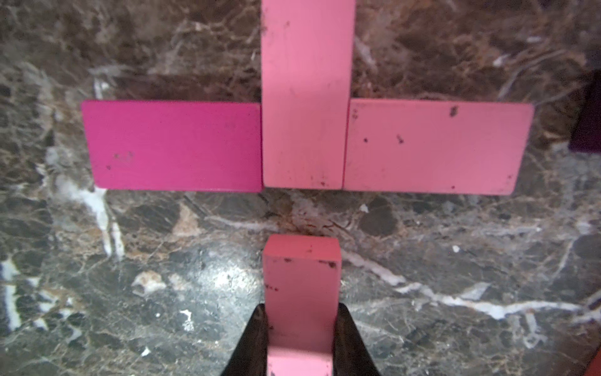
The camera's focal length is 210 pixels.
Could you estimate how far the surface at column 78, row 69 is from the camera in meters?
0.081 meters

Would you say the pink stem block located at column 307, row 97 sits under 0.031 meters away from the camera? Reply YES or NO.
NO

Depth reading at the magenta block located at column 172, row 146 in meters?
0.073 meters

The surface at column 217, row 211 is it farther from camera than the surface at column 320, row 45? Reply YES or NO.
YES

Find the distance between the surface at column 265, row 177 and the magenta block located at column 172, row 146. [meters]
0.033 meters

